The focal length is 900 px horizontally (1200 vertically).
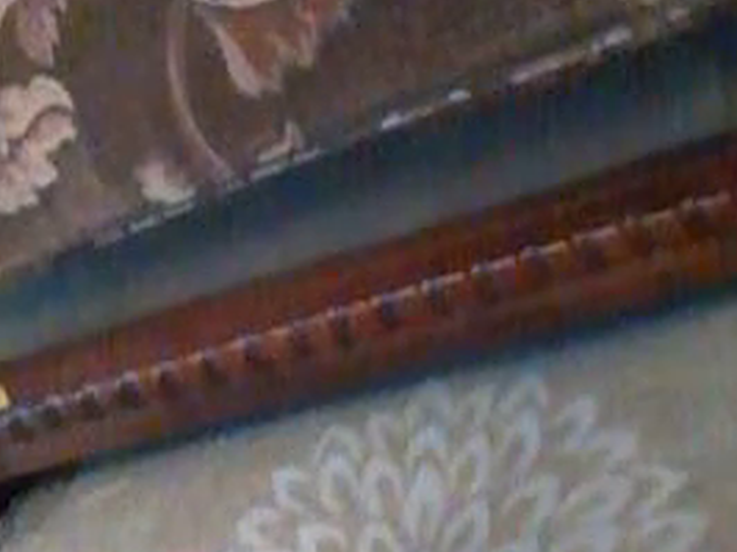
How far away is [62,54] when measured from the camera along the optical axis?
1.907 feet

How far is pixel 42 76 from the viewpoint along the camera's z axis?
1.924 ft

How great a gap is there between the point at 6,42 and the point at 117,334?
0.799ft

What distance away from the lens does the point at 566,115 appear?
2.158ft

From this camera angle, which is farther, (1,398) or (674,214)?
(1,398)

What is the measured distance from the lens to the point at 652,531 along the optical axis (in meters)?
0.659

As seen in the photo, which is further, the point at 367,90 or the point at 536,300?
the point at 536,300

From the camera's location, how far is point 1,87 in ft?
1.943

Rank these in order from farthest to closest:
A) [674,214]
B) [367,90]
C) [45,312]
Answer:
[45,312], [674,214], [367,90]

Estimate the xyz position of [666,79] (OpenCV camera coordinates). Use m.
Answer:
(0.205, -0.100, 0.641)

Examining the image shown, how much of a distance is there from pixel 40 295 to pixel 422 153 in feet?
1.112

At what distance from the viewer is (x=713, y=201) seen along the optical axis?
2.180 ft

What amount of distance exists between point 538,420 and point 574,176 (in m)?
0.172

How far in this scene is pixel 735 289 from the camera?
2.588 ft

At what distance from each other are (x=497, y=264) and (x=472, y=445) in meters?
0.139

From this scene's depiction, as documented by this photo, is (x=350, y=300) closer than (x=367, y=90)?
No

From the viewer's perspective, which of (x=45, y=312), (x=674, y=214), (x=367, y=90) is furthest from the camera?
(x=45, y=312)

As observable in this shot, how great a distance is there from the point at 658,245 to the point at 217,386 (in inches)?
14.53

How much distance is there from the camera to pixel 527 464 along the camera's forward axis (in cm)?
74.5

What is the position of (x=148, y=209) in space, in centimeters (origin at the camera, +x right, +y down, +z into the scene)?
(-15.0, -3.3, 61.9)

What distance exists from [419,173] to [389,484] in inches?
8.49

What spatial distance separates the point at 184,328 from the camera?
76.3cm

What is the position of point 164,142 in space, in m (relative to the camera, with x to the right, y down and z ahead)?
(-0.132, -0.063, 0.591)
